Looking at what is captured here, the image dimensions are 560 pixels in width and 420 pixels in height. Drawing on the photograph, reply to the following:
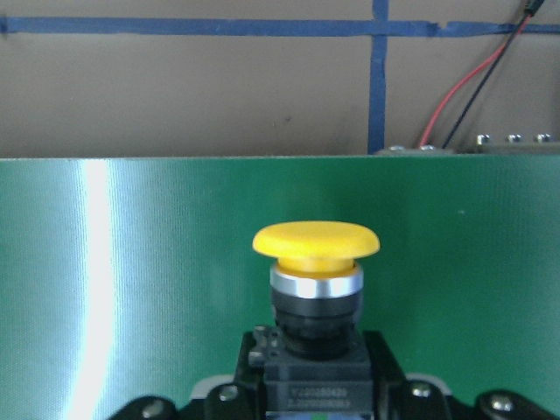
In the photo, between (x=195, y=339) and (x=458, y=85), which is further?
(x=458, y=85)

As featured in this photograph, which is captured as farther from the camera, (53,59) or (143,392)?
(53,59)

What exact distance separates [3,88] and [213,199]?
175 millimetres

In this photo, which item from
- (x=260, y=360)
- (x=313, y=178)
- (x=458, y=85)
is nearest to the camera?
(x=260, y=360)

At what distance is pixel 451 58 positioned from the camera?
0.836 ft

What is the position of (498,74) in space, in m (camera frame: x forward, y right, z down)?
(0.255, 0.136, -0.085)

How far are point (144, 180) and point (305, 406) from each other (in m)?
0.12

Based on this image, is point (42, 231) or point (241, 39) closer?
point (42, 231)

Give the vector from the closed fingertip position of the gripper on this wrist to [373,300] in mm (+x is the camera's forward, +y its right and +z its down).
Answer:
(29, 31, -16)

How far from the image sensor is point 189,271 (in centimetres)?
18.9

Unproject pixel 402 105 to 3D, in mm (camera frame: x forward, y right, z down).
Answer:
(256, 76, -66)

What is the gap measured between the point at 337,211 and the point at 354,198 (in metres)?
0.01

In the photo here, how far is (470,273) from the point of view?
0.619 feet

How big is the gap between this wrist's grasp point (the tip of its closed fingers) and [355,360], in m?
0.03

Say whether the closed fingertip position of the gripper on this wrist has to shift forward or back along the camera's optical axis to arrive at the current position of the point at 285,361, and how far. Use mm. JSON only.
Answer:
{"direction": "back", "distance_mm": 33}

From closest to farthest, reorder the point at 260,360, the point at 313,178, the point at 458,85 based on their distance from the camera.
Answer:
the point at 260,360
the point at 313,178
the point at 458,85

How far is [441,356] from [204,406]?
126 millimetres

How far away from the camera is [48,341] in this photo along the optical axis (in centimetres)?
18.9

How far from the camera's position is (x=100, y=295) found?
7.44 inches

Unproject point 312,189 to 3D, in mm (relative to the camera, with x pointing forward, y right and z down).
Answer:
(187, 14, -9)

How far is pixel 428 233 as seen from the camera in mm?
188

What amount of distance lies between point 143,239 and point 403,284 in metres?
0.12

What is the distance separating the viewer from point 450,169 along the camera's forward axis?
0.19 m

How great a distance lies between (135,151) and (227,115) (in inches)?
2.46

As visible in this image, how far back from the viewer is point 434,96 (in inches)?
10.06

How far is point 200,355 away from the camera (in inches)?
7.46

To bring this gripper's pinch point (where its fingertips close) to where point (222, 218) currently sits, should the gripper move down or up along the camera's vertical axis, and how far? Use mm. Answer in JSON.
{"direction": "up", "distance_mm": 54}
